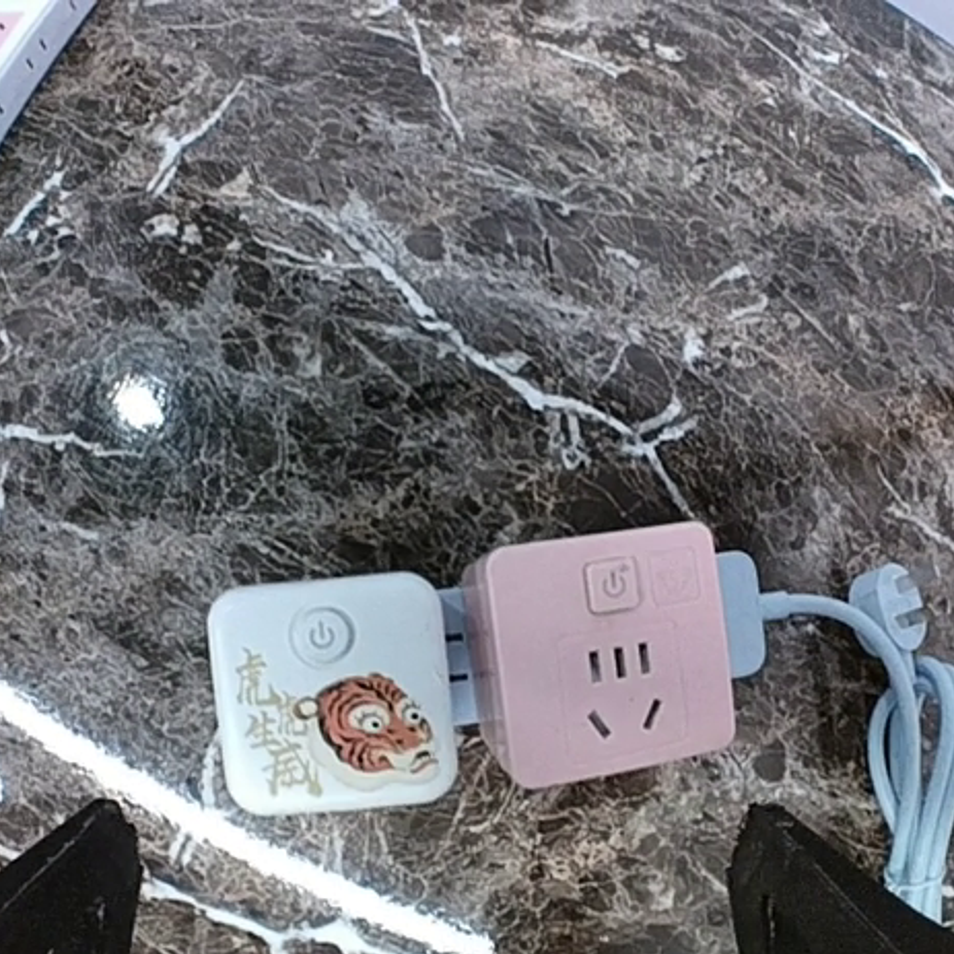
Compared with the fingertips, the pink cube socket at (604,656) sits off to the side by 39 millimetres to the right.
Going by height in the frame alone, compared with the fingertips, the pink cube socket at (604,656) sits higher.
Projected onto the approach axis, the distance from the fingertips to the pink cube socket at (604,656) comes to 68 millimetres.
